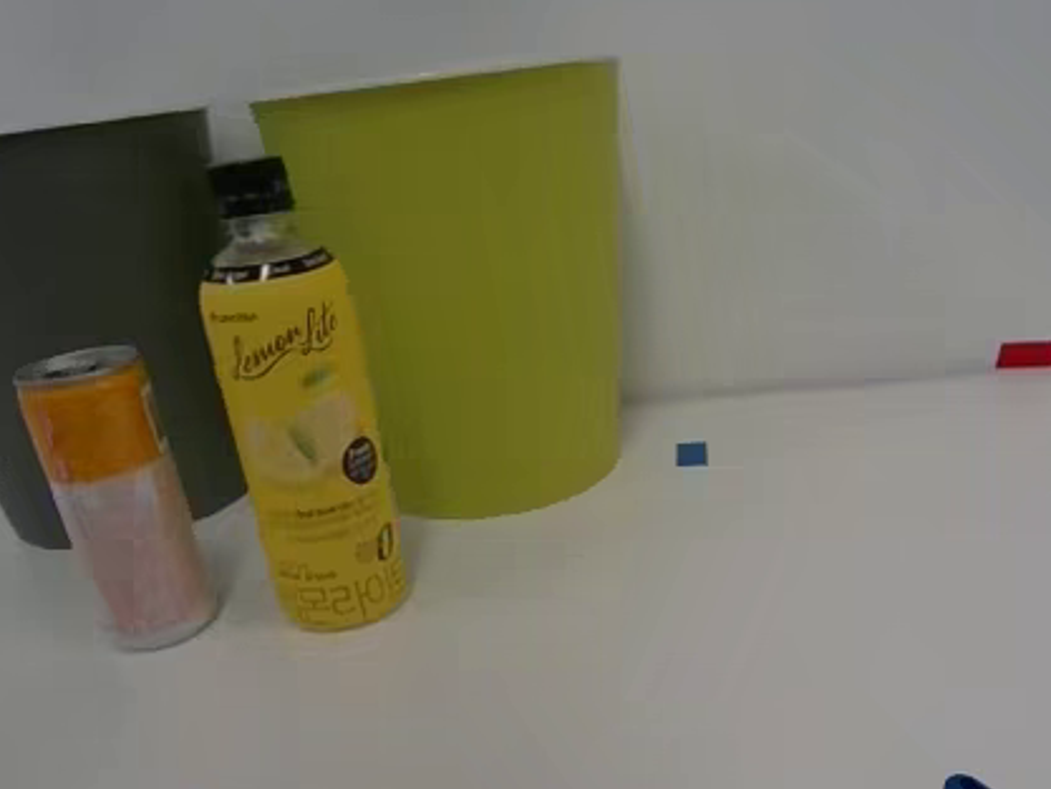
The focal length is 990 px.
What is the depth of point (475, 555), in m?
0.517
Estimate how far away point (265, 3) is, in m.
0.604
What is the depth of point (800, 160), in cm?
63.5
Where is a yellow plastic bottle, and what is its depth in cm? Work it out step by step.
Position in the image: (286, 344)
Edges: (240, 163), (355, 623)
Span in the image = √((355 - 240)² + (623 - 163)²) = 474 px
Actual span ≈ 20.2 cm
Depth = focal length · actual span / span in the image = 990 · 20.2 / 474 = 42.2 cm
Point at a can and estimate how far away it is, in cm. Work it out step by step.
Position in the image: (104, 457)
Edges: (72, 353), (163, 647)
Span in the image = √((163 - 72)² + (647 - 353)²) = 308 px
Actual span ≈ 13.9 cm
Depth = focal length · actual span / span in the image = 990 · 13.9 / 308 = 44.7 cm
